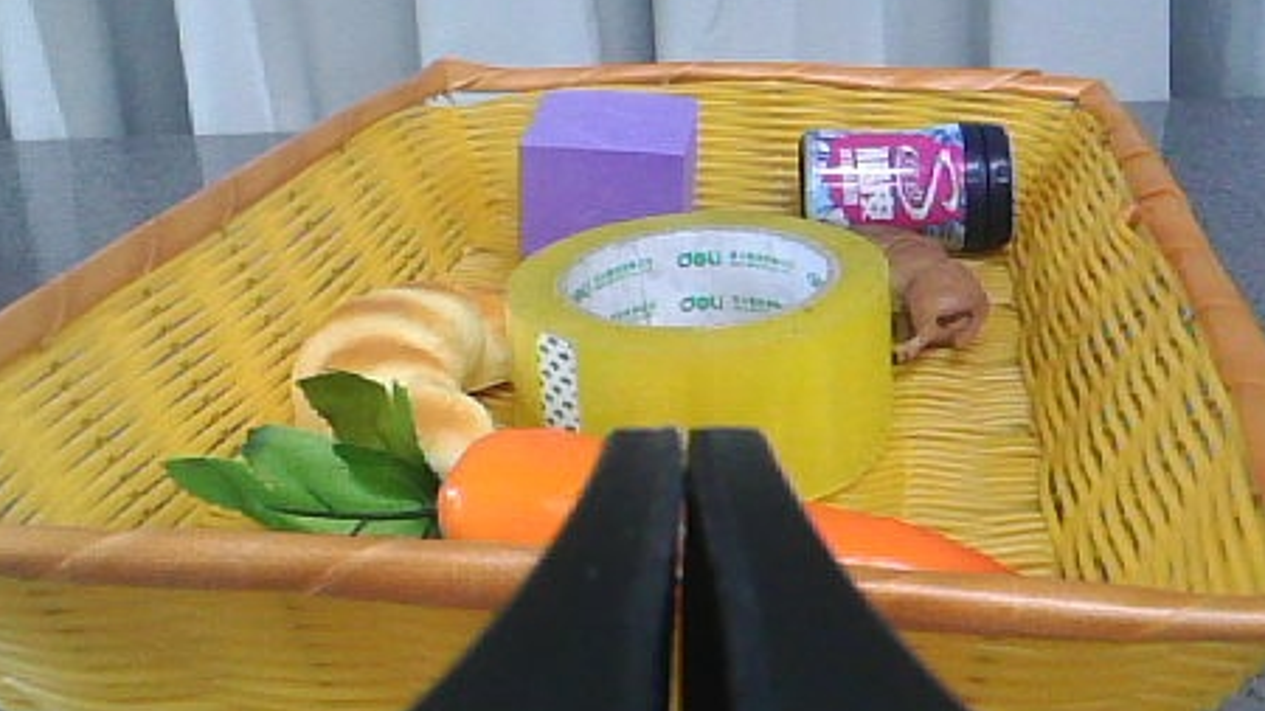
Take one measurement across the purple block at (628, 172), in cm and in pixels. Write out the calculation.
Real span ≈ 6.2 cm
Edge pixels: (521, 172), (695, 172)
Span in pixels = 695 - 521 = 174 px
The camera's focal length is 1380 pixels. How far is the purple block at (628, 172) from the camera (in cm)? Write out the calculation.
Depth = focal length * real span / span in pixels = 1380 * 6.2 / 174 = 49.2 cm
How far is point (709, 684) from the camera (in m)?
0.089
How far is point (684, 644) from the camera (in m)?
0.100
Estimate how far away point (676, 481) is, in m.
0.101
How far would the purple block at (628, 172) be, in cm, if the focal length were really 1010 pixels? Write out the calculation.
Depth = focal length * real span / span in pixels = 1010 * 6.2 / 174 = 36.0 cm
